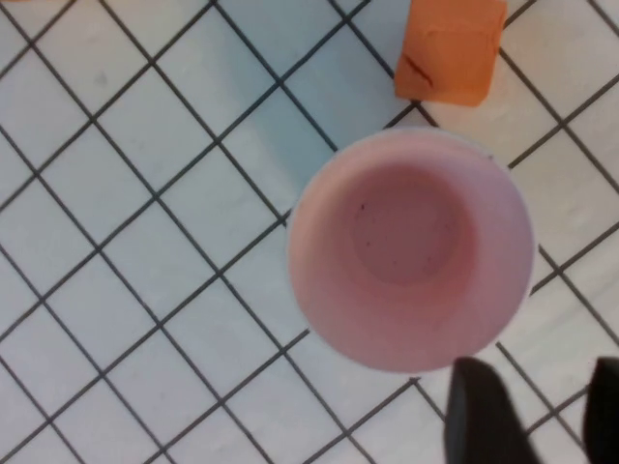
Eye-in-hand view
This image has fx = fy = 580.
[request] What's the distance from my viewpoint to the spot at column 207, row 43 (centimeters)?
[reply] 31.5 centimeters
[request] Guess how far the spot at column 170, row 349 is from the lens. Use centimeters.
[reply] 33.9 centimeters
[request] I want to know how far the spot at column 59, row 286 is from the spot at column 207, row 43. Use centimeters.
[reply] 16.5 centimeters
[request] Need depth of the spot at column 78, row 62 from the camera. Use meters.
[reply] 0.330 meters
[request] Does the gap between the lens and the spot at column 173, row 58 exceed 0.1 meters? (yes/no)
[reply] yes
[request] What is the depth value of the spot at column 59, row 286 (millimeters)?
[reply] 347 millimeters
